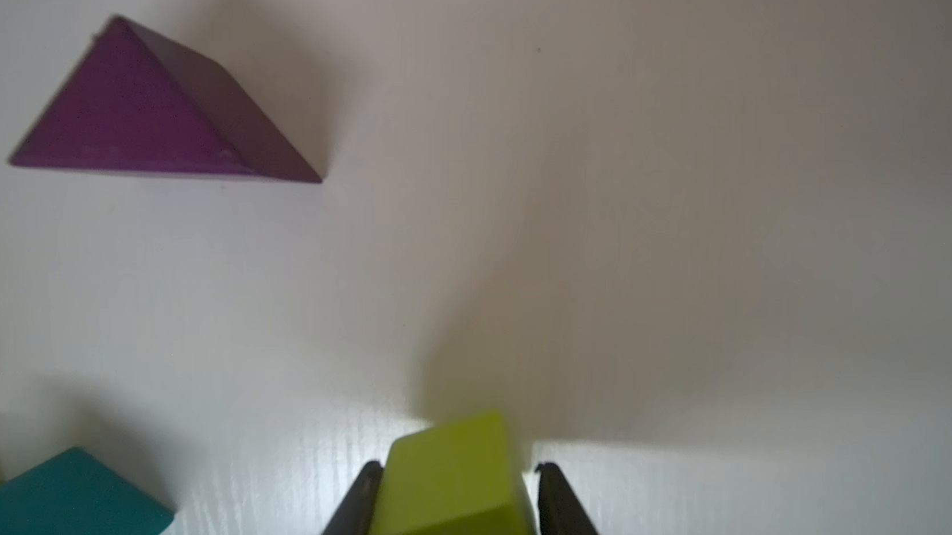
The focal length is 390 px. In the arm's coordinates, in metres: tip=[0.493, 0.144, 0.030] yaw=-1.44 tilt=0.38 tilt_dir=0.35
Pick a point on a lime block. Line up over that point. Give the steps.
Lime block: at (452, 526)
Where the gripper would land: (458, 489)
Gap right in the picture ≈ 0.000 m
Gap up in the picture ≈ 0.010 m, after correcting for the viewing angle (in raw pixels, the point is below the landing spot)
Picture right, in the arm's axes = (cos(yaw), sin(yaw)) = (cos(-1.44), sin(-1.44)) = (0.130, -0.991)
Picture up, in the arm's axes = (-sin(yaw), cos(yaw)) = (0.991, 0.130)
Move = gap right * picture right + gap up * picture up = 0.000 * (0.130, -0.991) + 0.010 * (0.991, 0.130) = (0.010, 0.001) m
New position = tip + move = (0.493, 0.144) + (0.010, 0.001) = (0.503, 0.145) m
Distance to move = sqrt(0.010^2 + 0.001^2) = 0.010 m
Already lined up (within 0.02 m)? 0.010 < 0.02, so yes
